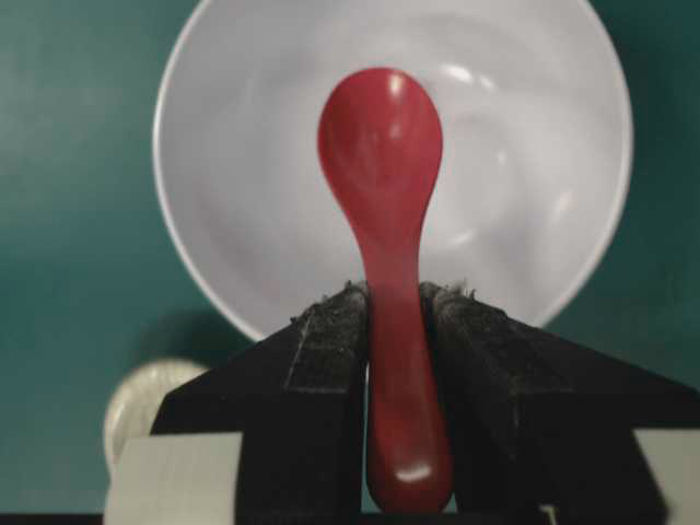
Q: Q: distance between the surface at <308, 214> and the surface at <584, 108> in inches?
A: 4.4 inches.
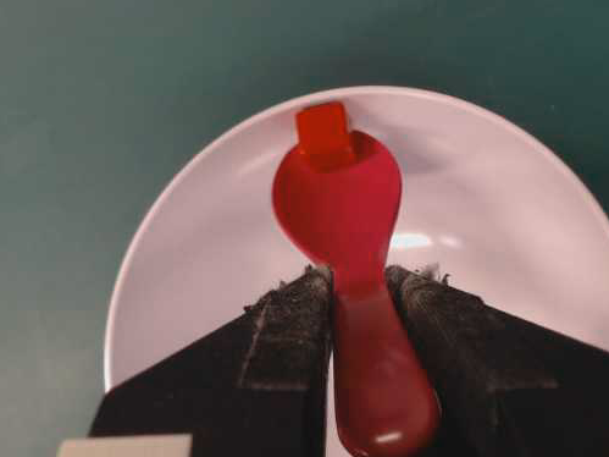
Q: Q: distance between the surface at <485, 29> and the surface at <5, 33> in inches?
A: 8.7 inches.
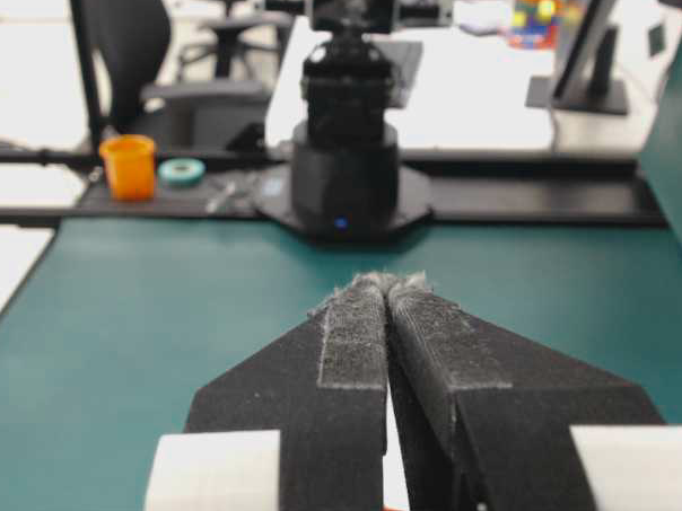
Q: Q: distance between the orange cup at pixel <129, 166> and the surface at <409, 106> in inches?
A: 21.0 inches.
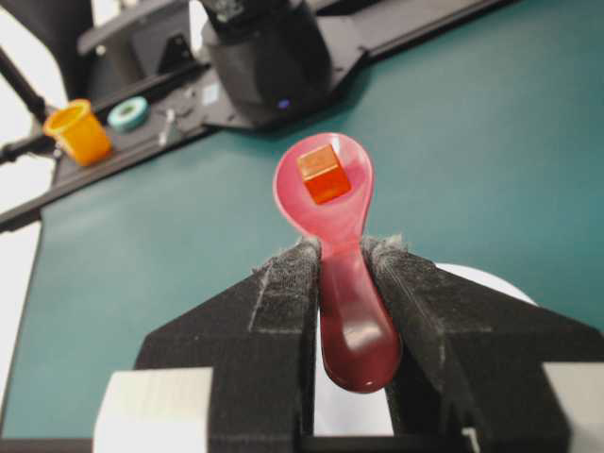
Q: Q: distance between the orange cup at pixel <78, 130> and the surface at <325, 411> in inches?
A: 20.5 inches.
